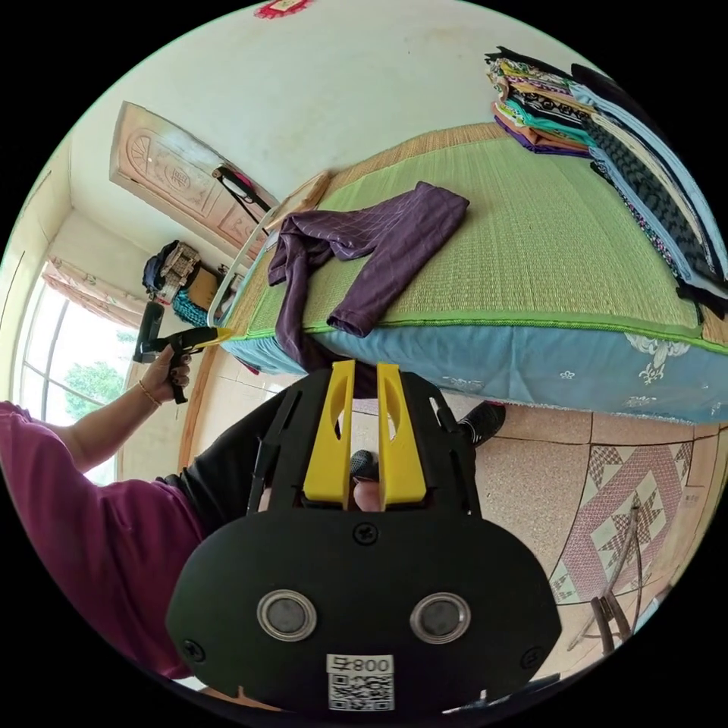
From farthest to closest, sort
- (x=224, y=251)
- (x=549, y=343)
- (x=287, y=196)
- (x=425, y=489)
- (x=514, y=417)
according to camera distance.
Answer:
1. (x=224, y=251)
2. (x=287, y=196)
3. (x=514, y=417)
4. (x=549, y=343)
5. (x=425, y=489)

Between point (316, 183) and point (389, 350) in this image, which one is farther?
point (316, 183)

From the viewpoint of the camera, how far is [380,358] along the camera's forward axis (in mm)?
429

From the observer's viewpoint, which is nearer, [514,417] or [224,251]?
[514,417]

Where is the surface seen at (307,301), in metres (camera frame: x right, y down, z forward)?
(-0.149, -0.172, 0.508)

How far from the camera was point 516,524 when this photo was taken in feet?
1.643

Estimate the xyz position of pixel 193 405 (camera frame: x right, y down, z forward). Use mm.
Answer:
(-2445, 495, 2412)

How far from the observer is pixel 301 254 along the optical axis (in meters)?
0.546

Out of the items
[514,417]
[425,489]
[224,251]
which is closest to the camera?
[425,489]

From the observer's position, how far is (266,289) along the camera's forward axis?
0.731 meters

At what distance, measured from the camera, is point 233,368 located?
209.1 cm

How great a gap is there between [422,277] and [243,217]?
6.091 ft

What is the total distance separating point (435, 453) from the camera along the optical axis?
0.232 ft

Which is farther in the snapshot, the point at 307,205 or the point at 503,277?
the point at 307,205

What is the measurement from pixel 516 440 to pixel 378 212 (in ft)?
2.732

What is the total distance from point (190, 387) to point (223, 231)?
207.7cm

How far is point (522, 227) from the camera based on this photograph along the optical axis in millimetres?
270

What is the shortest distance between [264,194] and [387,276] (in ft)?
4.715

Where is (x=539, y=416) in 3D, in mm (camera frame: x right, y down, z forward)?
(604, 162, 592)

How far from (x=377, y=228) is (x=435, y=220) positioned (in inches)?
6.80

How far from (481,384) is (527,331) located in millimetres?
161

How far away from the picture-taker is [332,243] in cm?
50.1

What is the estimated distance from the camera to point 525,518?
19.47 inches
